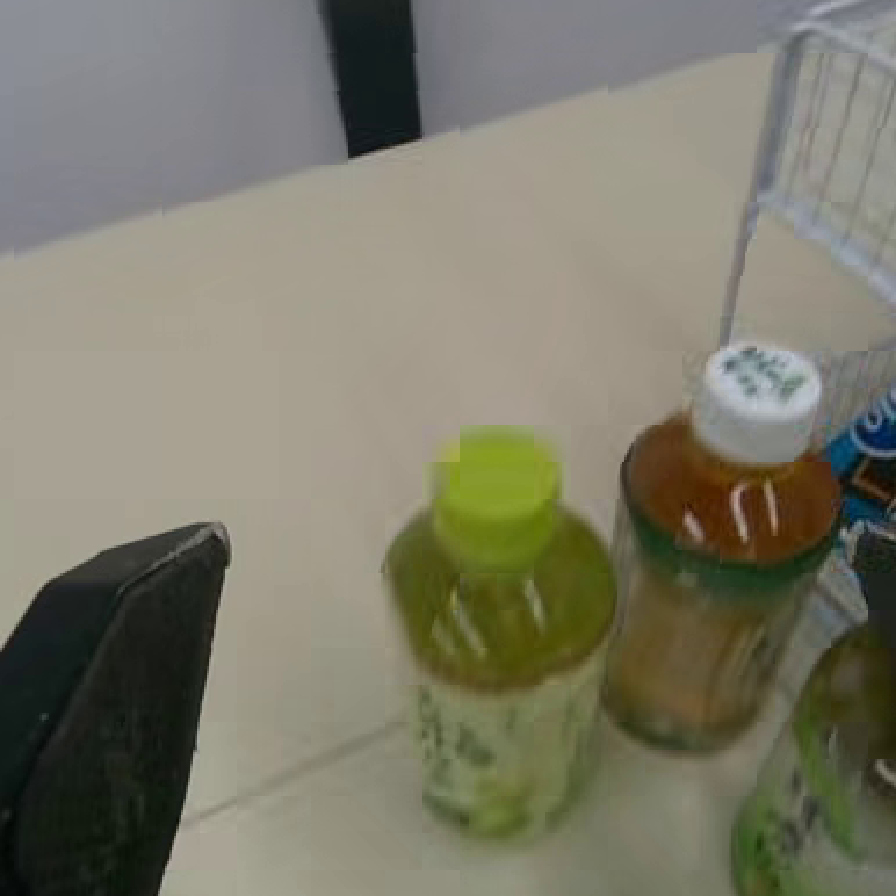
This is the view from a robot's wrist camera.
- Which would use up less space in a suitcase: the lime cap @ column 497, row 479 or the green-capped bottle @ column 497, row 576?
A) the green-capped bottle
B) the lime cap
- B)
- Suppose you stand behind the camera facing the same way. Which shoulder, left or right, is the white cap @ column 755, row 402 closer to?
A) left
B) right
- B)
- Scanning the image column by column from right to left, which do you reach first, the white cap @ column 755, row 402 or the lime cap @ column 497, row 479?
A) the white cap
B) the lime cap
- A)
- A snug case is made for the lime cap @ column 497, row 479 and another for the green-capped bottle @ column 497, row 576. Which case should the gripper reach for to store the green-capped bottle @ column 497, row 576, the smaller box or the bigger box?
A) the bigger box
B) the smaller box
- A)
